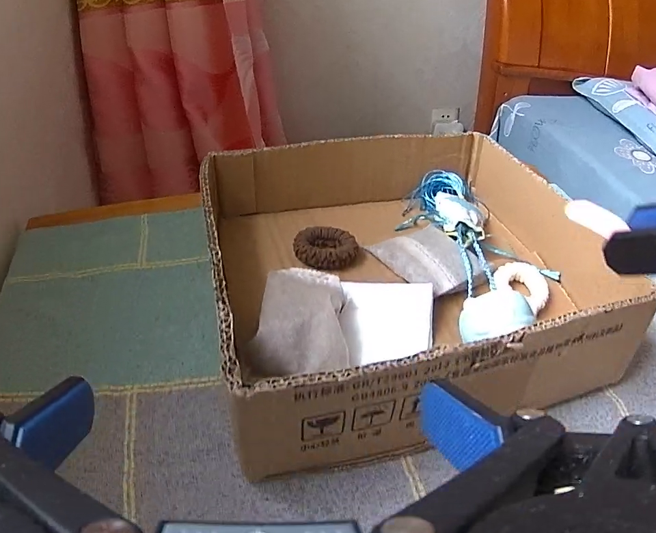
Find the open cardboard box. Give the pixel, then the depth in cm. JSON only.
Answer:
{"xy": [382, 391], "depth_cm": 21.5}

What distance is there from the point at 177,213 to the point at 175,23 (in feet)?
1.39

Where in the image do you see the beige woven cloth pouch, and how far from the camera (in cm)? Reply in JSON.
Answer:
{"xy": [298, 326], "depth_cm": 26.8}

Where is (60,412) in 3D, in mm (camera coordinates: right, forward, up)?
(-64, 108, -36)

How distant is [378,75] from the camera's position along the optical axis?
4.077 ft

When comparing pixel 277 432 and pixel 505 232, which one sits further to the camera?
pixel 505 232

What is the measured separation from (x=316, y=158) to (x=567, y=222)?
205 mm

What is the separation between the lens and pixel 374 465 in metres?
0.25

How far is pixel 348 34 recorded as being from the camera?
116.2cm

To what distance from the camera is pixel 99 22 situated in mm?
653

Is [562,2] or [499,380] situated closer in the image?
[499,380]

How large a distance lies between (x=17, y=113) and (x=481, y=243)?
0.45m

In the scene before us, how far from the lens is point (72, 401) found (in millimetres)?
115

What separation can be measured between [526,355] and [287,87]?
1091 millimetres

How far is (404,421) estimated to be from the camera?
0.778 feet

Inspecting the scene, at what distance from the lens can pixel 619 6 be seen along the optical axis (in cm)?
109.2

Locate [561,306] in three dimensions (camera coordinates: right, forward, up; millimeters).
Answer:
(166, 333, -28)

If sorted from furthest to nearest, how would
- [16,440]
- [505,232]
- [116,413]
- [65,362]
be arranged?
[505,232]
[65,362]
[116,413]
[16,440]

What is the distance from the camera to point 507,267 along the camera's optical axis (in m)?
0.34
